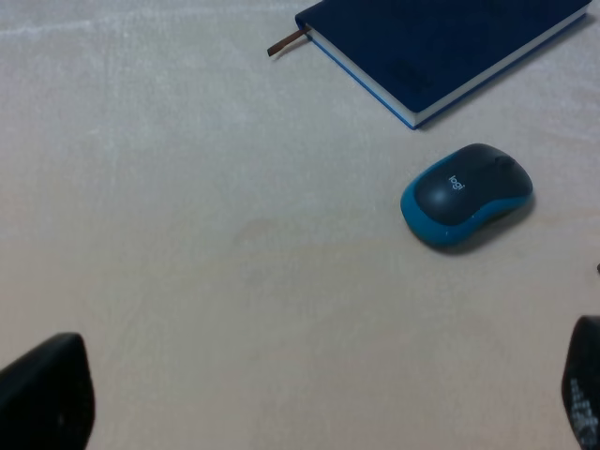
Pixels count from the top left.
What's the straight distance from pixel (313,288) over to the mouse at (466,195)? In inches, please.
That's roughly 4.7 in.

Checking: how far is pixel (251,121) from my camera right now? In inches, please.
About 18.0 in.

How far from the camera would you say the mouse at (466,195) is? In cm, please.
Somewhere near 37.9 cm.

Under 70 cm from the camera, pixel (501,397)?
yes

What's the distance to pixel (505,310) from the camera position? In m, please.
The camera is 0.369 m from pixel (505,310).

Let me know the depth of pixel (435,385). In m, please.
Around 0.346 m.

